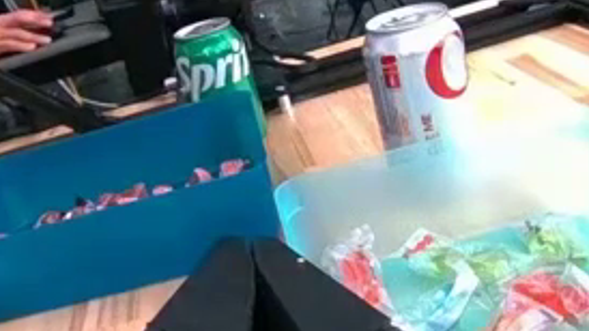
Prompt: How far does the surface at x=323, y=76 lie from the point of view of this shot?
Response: 78.8 centimetres

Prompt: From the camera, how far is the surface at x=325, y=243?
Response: 43.6 centimetres

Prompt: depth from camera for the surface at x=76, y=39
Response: 114.3 centimetres

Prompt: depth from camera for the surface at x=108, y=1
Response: 56.8 centimetres

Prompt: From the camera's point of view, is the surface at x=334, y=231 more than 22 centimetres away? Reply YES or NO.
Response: YES

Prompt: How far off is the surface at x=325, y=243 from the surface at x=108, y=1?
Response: 28.7 centimetres

